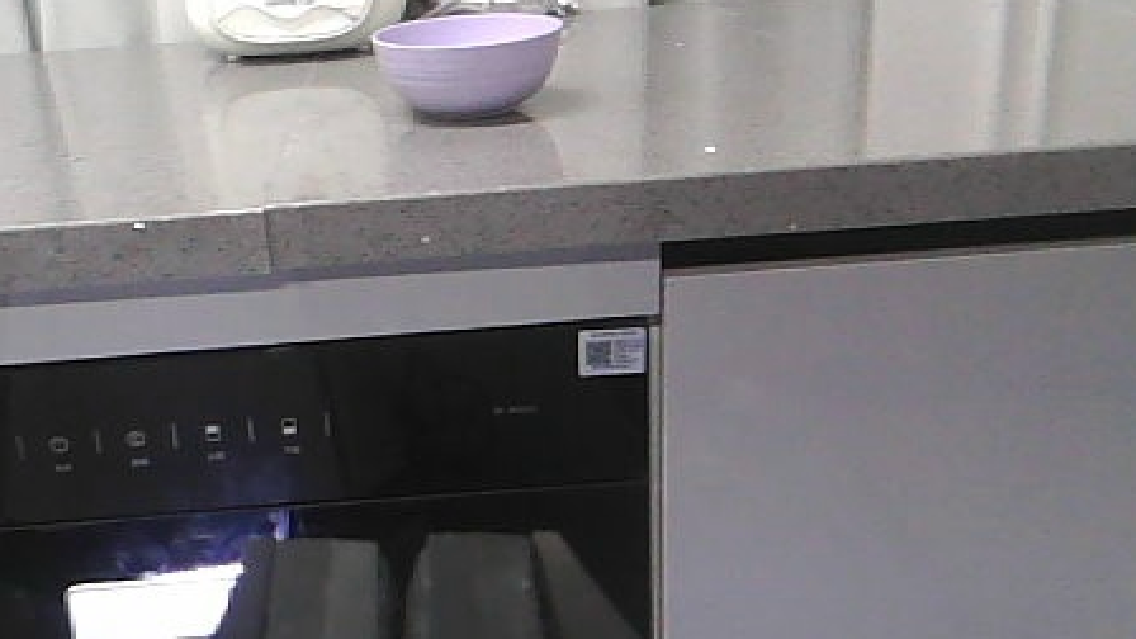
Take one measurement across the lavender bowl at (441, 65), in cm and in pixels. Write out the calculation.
Physical size: about 11.6 cm
Edges: (381, 65), (551, 65)
Size in the image = 551 - 381 = 170 px
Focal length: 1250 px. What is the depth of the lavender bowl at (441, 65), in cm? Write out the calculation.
Depth = focal length * physical size / size in the image = 1250 * 11.6 / 170 = 85.3 cm
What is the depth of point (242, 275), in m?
0.730
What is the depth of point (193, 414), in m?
0.778
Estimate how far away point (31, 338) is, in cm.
75.4
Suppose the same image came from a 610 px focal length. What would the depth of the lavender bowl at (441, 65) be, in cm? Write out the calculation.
Depth = focal length * physical size / size in the image = 610 * 11.6 / 170 = 41.6 cm
